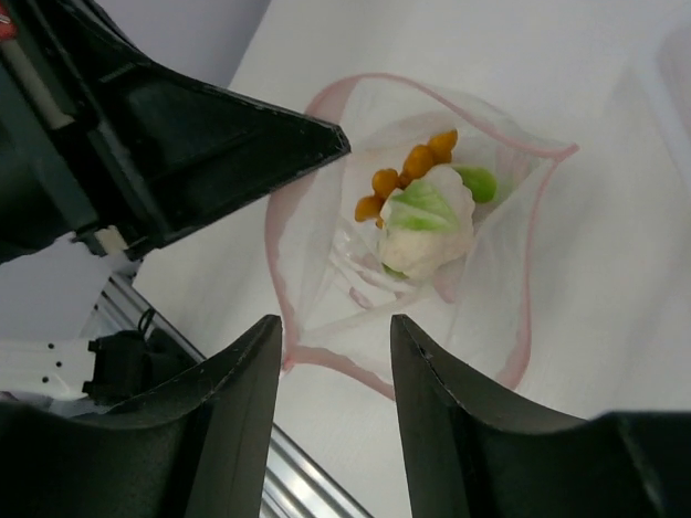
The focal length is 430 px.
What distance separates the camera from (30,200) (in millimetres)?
157

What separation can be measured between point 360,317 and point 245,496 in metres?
0.403

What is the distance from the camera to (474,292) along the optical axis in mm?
428

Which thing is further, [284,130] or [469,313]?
[469,313]

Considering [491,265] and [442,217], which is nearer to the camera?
[442,217]

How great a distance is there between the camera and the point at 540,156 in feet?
1.398

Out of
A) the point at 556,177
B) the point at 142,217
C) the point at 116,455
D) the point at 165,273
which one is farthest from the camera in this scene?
the point at 165,273

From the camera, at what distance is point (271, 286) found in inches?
22.83

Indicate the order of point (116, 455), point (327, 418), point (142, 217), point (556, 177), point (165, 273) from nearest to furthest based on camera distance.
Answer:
point (116, 455) → point (142, 217) → point (556, 177) → point (327, 418) → point (165, 273)

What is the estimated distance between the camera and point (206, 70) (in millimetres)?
802

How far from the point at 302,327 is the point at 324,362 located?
0.189 ft

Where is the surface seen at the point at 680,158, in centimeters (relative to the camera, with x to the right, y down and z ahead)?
(21.2, -6.4, 27.1)

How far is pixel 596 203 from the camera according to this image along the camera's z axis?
1.267 feet

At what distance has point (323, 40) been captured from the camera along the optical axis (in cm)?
66.0

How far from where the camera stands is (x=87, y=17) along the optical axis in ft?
0.482

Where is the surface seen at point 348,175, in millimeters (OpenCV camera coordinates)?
(4, -106, 552)

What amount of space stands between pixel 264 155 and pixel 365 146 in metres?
0.394

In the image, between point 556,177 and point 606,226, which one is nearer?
point 606,226

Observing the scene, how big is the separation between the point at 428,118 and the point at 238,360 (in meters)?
0.473

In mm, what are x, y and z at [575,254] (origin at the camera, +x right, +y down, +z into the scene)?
(206, -4, 384)

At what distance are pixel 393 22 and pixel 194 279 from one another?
47.5cm

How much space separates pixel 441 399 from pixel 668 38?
13.73 inches

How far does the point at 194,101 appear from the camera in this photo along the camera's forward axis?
165 millimetres
